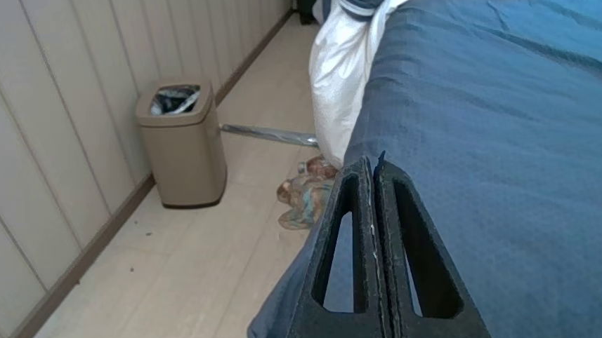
Confirm or deny: the bin is wider than 35 cm. Write 1 for yes and 0 for no.
0
What's the biggest dimension of the bin, in centimetres?
29.9
How far does the blue-grey sheet at (572, 105) lie from the point of view of this shot, in centimetres?
49.5
